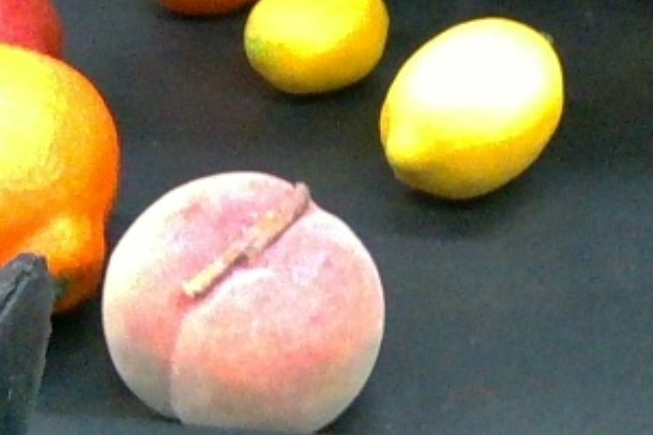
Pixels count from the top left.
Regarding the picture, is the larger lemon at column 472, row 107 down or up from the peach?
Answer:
Up.
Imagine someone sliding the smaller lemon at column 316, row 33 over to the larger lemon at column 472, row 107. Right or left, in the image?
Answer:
Right.
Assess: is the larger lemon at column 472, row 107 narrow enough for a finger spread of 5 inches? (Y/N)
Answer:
Y.
